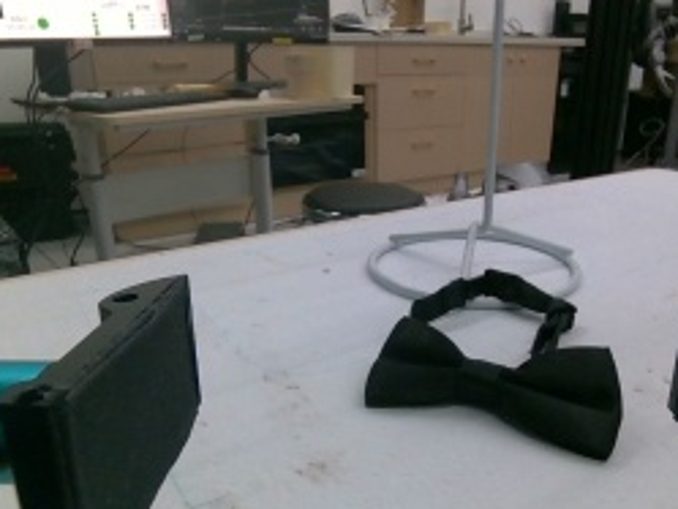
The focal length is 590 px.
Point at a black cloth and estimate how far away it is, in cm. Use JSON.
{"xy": [554, 396], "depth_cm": 22.5}
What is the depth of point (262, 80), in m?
2.03
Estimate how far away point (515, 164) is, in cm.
330.2
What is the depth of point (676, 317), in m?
0.32
